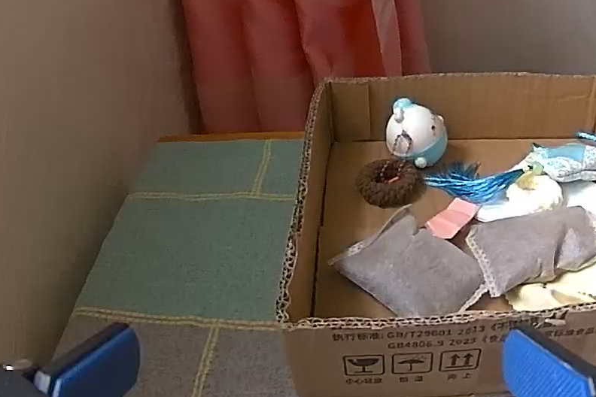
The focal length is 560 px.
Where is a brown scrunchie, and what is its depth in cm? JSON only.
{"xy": [388, 182], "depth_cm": 42.4}
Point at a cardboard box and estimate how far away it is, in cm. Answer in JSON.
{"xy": [351, 351], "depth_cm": 26.5}
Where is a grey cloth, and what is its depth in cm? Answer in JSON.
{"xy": [535, 246], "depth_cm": 32.7}
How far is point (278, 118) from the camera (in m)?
0.765
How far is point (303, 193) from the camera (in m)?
0.337
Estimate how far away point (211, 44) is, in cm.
70.9
